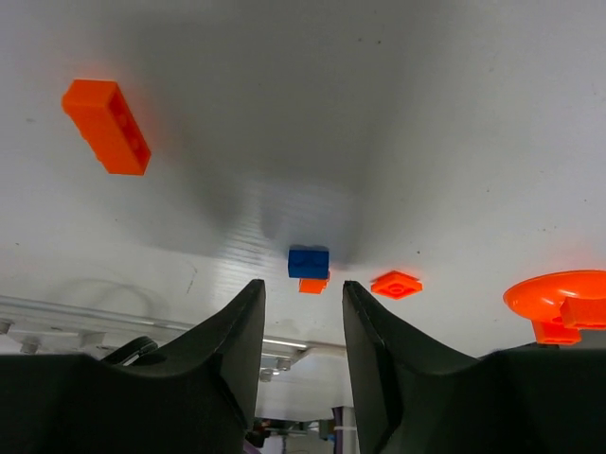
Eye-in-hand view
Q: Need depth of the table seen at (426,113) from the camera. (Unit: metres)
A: about 0.083 metres
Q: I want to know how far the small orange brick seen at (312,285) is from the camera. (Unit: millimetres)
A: about 157 millimetres
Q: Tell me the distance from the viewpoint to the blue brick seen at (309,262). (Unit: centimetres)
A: about 14.3 centimetres
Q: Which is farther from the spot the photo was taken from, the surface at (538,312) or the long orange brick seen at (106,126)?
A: the surface at (538,312)
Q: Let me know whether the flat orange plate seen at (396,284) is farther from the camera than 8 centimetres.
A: yes
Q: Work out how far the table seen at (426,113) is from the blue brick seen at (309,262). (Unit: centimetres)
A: about 7.6 centimetres
